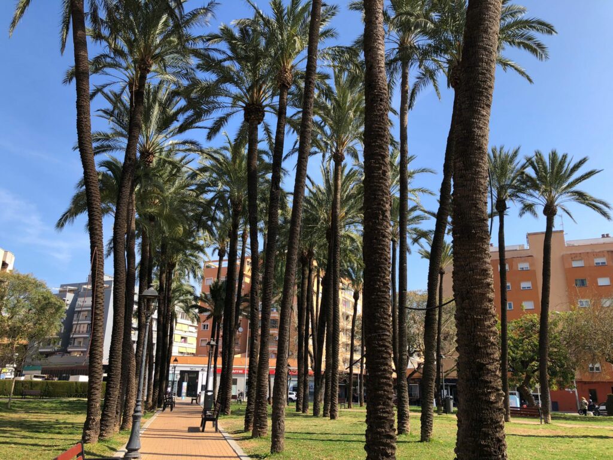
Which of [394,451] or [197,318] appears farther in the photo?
[197,318]

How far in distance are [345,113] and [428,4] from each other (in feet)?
23.3

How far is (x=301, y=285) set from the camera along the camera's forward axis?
119 ft

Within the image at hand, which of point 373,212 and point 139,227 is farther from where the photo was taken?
point 139,227

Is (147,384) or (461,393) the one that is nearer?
(461,393)

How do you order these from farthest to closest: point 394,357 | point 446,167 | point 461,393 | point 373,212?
1. point 394,357
2. point 446,167
3. point 373,212
4. point 461,393

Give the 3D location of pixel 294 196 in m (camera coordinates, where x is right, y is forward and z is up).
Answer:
(-0.35, 14.29, 1.00)

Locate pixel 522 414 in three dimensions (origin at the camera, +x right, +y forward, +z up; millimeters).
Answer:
(14714, 32312, -12516)

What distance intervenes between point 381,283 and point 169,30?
14682 millimetres

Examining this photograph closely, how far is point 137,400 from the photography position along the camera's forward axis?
42.4 feet

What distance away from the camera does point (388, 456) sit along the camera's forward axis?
6809mm

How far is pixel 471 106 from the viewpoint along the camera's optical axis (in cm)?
669

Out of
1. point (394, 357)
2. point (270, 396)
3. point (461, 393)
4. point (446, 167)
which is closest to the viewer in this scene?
point (461, 393)

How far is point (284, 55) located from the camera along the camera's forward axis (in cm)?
1802

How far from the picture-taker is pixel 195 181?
29.2 metres

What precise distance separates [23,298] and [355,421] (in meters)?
33.0

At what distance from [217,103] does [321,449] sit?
47.2ft

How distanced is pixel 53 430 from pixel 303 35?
1746 cm

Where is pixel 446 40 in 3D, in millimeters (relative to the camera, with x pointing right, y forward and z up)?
(4821, 16391, 6534)

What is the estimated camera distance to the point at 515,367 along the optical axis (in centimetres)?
4194

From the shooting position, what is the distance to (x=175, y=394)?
6350 centimetres

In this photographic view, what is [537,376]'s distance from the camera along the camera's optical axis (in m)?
42.0

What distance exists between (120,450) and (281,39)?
14.8 metres
